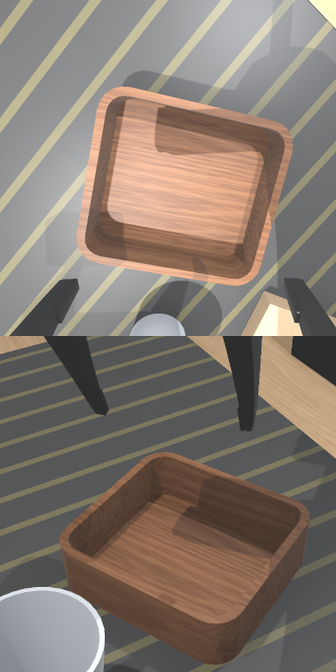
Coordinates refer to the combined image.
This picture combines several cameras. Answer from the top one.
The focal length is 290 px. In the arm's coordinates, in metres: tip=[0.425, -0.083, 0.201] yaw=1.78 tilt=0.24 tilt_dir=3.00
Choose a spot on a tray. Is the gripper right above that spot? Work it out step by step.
Tray: pixel (180, 187)
Going straight down, the gripper lands at: (179, 194)
Offset right in the picture ≈ 0.001 m
Offset up in the picture ≈ 0.008 m
Picture right, in the arm's axes = (cos(yaw), sin(yaw)) = (cos(1.78), sin(1.78)) = (-0.208, 0.978)
Picture up, in the arm's axes = (-sin(yaw), cos(yaw)) = (-0.978, -0.208)
Move = offset right · picture right + offset up · picture up = 0.001 · (-0.208, 0.978) + 0.008 · (-0.978, -0.208) = (-0.008, -0.001) m
Goal = tip + move = (0.425, -0.083) + (-0.008, -0.001) = (0.417, -0.084) m
Length of the move = √((-0.008)² + (-0.001)²) = 0.008 m
Lined up (within 0.02 m)? 0.008 < 0.02, so yes
